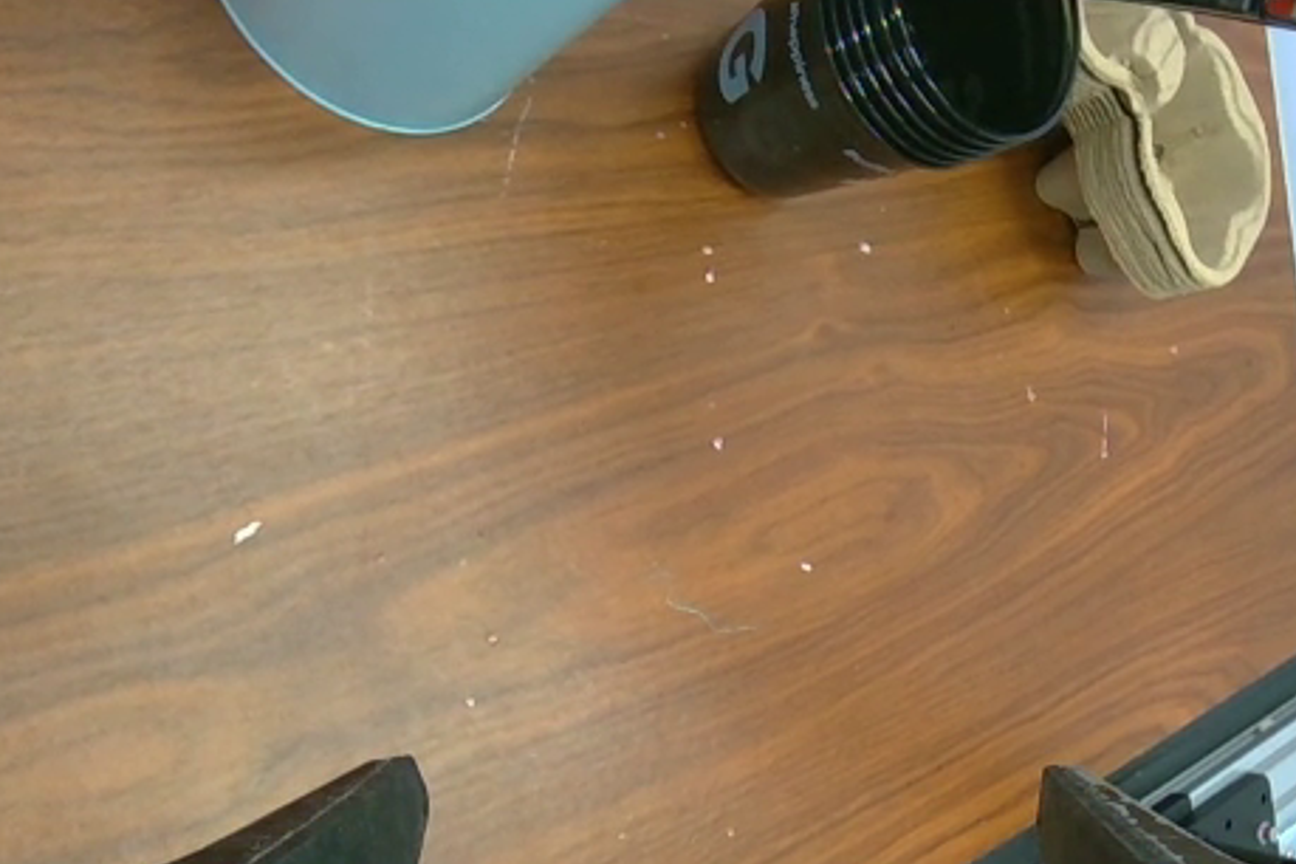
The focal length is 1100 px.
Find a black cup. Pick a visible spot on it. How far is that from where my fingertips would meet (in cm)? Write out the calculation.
Where the fingertips would meet: at (725, 781), depth ≈ 14.8 cm
Black cup: at (916, 46), depth ≈ 33.1 cm
Ahead = object depth - fingertip depth = 33.1 - 14.8 = 18.3 cm
Right of the fingertips ≈ 4.7 cm
Down from the fingertips ≈ -19.1 cm
Straight-line distance = √(ahead² + right² + down²) = √(18.3² + 4.7² + (-19.1)²) = 26.9 cm
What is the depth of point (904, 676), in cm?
49.5
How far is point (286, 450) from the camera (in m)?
0.333
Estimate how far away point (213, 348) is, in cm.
31.9
